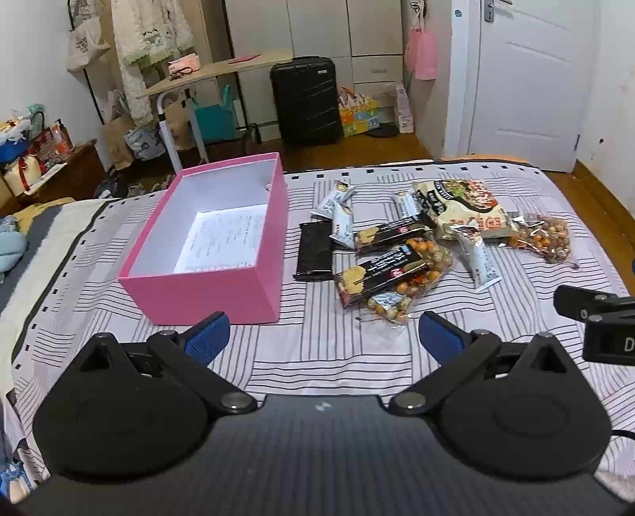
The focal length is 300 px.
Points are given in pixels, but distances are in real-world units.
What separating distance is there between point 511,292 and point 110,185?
1.456 m

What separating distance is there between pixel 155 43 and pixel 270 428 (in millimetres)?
1700

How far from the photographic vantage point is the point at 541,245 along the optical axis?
0.397 meters

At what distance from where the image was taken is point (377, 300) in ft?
1.238

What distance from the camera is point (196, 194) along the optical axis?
0.571m

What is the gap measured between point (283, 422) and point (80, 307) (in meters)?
0.600

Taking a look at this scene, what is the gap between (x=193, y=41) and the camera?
1.358 m

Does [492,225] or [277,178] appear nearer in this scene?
[492,225]

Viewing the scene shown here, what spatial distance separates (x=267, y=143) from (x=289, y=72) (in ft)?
1.827

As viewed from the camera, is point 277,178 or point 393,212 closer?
point 277,178

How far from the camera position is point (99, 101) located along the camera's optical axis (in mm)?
1377

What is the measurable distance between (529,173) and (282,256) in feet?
2.041

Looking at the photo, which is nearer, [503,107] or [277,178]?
[277,178]

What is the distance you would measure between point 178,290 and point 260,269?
0.371 ft

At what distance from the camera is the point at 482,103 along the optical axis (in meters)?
1.196

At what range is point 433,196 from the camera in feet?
1.626

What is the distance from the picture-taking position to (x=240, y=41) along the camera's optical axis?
4.576 ft

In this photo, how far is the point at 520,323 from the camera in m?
0.325

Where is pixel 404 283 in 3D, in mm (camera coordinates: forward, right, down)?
(380, 111, 50)

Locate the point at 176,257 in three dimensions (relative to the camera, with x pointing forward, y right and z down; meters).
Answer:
(0.501, -0.266, 0.023)

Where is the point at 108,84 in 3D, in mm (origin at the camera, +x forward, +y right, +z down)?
(1342, -1382, -1048)

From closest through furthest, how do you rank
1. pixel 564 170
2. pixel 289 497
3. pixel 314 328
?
pixel 289 497 → pixel 314 328 → pixel 564 170

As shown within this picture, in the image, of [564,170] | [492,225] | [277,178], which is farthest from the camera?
[564,170]
